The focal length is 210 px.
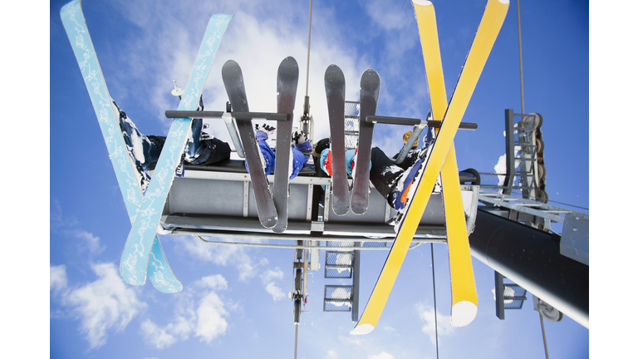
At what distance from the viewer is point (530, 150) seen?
168 inches

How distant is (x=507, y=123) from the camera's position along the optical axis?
4164mm

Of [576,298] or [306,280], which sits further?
[306,280]

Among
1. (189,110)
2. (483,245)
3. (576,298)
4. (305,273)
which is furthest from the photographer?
(305,273)

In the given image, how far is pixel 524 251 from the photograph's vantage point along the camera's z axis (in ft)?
7.80

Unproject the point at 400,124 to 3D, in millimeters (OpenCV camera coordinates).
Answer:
(556, -376, 1454)

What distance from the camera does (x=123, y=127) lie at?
5.36ft

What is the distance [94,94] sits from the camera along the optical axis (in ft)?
5.12

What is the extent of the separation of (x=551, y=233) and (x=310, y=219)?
263 cm

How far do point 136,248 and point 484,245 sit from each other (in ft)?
12.5

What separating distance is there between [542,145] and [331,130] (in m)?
5.07

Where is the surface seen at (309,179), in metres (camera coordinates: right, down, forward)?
(-0.09, 0.00, 2.01)

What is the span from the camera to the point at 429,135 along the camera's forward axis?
1.76 m

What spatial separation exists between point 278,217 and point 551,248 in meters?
2.72

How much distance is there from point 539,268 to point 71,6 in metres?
4.66

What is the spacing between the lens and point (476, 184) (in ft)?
6.84

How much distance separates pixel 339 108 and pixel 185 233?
1.83m

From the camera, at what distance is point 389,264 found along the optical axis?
159 centimetres

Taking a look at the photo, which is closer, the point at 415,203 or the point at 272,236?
the point at 415,203

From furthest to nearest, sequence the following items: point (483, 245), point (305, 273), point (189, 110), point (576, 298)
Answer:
point (305, 273) → point (483, 245) → point (576, 298) → point (189, 110)

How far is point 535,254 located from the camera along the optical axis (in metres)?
2.25

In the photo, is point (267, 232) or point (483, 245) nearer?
point (267, 232)

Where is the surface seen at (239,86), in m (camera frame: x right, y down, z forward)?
(-0.54, -0.63, 1.45)
